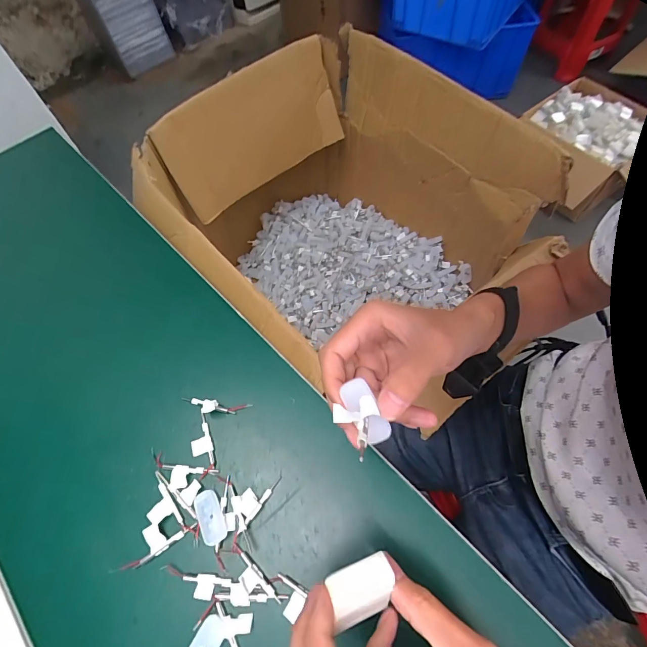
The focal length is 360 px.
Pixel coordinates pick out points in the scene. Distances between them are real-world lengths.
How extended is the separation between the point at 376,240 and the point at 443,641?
29.55 inches

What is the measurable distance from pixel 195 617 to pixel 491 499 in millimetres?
375

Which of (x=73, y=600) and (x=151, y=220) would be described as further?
(x=151, y=220)

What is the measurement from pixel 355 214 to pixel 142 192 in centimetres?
46.8

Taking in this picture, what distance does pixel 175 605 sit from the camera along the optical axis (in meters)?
0.28

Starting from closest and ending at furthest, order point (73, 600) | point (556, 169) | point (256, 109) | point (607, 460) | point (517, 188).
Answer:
point (73, 600) < point (607, 460) < point (556, 169) < point (517, 188) < point (256, 109)

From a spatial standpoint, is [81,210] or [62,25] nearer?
[81,210]

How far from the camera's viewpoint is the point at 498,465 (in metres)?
0.49

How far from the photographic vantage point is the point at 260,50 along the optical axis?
160.0 centimetres

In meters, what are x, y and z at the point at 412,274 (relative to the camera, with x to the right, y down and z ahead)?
(0.198, -0.108, 0.801)

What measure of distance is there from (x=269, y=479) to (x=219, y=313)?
191 mm

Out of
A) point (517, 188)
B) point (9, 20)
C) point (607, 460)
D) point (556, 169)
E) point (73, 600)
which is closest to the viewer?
point (73, 600)

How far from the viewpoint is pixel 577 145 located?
1.13 metres

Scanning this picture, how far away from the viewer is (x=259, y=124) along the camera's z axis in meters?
0.65

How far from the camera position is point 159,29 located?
1.64 meters

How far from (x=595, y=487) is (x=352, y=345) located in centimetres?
34.0

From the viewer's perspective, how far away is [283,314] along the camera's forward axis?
33.26 inches

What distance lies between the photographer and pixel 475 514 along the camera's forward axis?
19.49 inches

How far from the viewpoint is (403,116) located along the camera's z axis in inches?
24.58

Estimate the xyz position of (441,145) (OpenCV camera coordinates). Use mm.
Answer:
(198, -299, 607)

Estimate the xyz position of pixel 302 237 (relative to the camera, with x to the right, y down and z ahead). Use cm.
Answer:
(-5.1, -20.2, 84.8)

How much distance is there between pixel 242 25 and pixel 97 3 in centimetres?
75.8

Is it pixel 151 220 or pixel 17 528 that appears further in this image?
pixel 151 220
